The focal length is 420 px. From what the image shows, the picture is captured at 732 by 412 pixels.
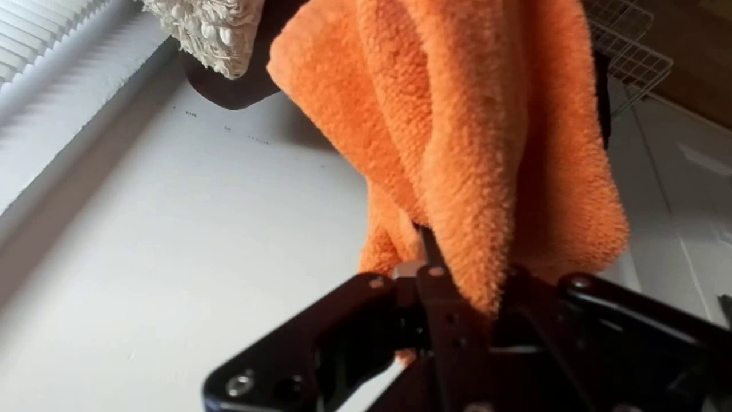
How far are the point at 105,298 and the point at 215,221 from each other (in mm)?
145

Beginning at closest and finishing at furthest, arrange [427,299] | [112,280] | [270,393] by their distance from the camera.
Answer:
1. [270,393]
2. [427,299]
3. [112,280]

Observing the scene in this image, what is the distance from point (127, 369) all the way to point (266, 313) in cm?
15.0

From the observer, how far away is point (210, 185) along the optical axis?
1.838 ft

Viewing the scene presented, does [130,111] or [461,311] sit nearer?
[461,311]

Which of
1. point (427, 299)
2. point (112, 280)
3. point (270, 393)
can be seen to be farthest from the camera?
point (112, 280)

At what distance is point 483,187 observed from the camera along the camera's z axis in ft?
0.409

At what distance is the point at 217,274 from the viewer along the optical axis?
50.7 centimetres

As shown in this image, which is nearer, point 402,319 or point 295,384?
point 295,384

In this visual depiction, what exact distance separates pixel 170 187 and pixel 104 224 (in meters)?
0.085

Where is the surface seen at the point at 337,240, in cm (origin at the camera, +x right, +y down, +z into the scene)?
(-4.3, 4.5, 57.8)

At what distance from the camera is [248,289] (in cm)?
50.9

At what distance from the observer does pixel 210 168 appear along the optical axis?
573mm

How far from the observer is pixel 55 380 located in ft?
1.366

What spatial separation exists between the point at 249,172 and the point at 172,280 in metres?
0.176

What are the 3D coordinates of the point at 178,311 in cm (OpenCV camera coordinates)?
(-21.6, 11.8, 47.5)

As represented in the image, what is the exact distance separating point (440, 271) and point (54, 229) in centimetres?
51.7

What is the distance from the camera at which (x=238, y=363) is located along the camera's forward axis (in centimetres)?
9.0

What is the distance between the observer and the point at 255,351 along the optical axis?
0.305 feet

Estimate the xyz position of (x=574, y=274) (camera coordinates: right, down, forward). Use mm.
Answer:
(60, 20, 123)

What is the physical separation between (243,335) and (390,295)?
0.412 metres

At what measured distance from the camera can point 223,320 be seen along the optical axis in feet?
1.587
